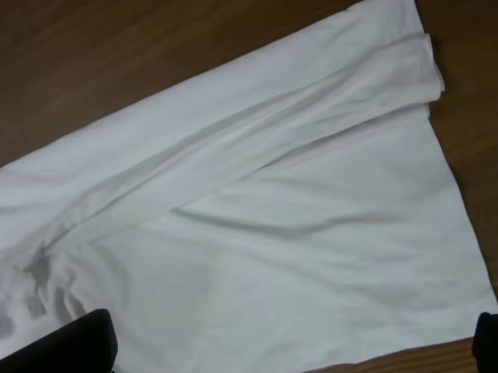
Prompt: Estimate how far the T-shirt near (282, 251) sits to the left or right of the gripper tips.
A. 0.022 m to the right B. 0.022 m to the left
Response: B

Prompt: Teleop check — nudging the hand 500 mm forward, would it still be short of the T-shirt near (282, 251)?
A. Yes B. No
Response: B

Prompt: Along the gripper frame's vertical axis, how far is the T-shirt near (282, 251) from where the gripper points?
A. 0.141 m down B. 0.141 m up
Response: A

